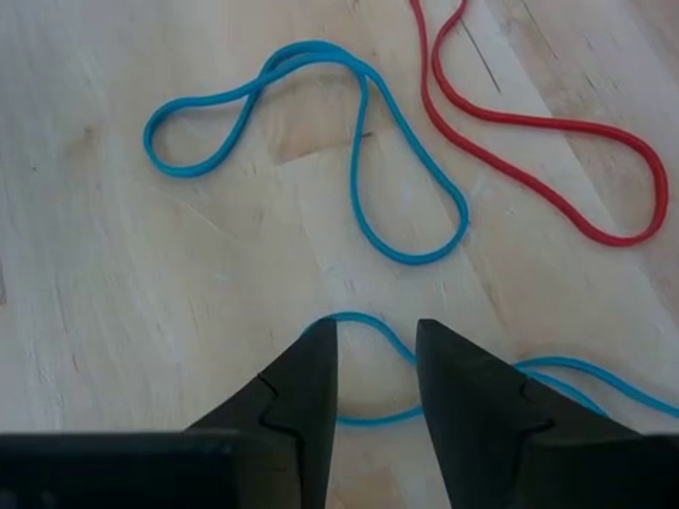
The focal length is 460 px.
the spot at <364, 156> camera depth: 14.4 cm
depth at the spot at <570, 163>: 14.3 cm
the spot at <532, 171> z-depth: 14.2 cm
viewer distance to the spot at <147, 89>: 15.1 cm
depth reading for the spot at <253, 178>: 14.2 cm
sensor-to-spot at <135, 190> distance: 14.1 cm
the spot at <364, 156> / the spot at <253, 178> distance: 3.5 cm
